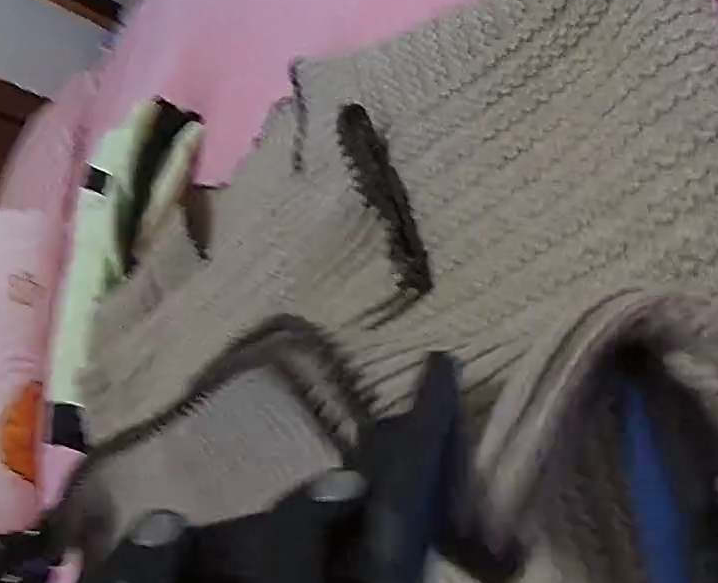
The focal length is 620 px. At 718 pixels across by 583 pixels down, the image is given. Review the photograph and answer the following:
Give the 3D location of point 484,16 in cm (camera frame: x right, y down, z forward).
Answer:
(4.4, -10.4, 21.2)

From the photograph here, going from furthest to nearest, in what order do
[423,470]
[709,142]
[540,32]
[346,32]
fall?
[346,32]
[540,32]
[709,142]
[423,470]

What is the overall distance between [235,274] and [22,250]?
0.916 metres

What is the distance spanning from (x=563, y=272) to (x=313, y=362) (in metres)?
0.124

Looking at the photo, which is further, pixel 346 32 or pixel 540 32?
pixel 346 32

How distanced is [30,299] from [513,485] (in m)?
1.122

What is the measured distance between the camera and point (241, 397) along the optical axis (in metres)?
0.306

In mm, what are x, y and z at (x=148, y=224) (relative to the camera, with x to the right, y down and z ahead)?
(-181, -50, 495)

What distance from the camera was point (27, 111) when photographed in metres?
1.709

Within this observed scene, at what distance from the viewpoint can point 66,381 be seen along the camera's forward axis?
1.909 feet

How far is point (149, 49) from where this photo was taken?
3.362 ft

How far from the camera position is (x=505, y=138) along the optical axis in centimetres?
19.3

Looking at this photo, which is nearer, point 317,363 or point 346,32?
point 317,363

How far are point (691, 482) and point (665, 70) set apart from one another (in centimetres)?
11.9

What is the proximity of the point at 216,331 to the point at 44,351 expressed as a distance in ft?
2.735

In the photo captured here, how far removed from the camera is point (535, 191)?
0.578 feet

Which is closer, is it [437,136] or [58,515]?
[437,136]

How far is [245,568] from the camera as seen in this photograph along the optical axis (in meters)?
0.076

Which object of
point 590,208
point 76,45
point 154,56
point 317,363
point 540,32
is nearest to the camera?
point 590,208

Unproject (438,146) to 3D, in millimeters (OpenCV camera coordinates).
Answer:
(29, -53, 220)

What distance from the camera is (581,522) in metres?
0.140

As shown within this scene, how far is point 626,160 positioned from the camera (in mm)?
150
